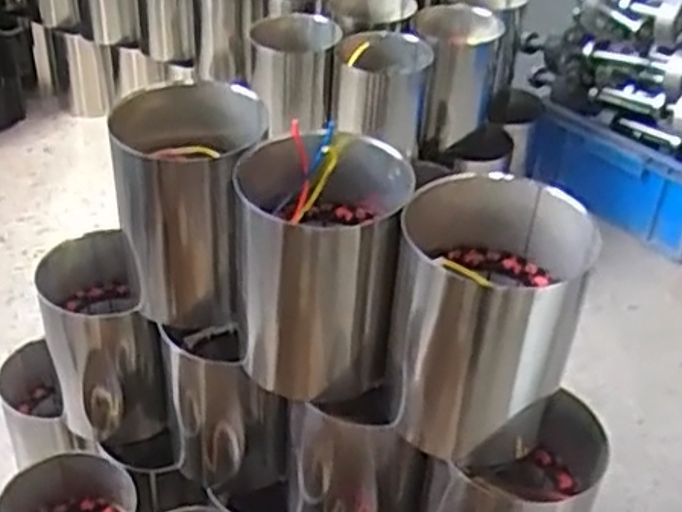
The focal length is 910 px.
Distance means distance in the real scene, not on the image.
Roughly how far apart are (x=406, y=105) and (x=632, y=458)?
0.488m

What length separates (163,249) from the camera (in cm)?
76.4

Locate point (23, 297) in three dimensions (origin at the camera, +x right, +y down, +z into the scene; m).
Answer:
(-0.424, 0.055, 1.187)

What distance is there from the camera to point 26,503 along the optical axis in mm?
813

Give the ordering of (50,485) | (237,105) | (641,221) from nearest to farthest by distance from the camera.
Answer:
(237,105)
(50,485)
(641,221)

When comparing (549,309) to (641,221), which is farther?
(641,221)

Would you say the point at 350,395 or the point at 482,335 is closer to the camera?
the point at 482,335

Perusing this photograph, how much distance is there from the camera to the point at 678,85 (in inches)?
48.89

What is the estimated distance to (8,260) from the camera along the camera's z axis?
1.267m

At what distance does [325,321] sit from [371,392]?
2.91 inches

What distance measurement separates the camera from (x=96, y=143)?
145.8 cm

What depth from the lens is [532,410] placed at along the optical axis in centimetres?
67.6

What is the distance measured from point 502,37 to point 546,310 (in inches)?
29.82

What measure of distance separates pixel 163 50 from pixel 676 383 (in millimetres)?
863

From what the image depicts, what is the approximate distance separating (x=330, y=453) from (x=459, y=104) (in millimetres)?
619

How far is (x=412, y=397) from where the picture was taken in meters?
0.662

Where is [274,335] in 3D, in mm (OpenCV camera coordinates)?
(-50, 58, 675)

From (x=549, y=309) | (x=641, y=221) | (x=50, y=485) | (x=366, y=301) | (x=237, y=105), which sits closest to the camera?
(x=549, y=309)

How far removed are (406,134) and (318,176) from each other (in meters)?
0.546

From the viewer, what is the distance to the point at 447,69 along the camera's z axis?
1.237 m

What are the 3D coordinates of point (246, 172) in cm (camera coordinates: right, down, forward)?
(-7.1, -6.3, 68.6)

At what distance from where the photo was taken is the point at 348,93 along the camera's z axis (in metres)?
1.092

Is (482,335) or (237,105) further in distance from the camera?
(237,105)
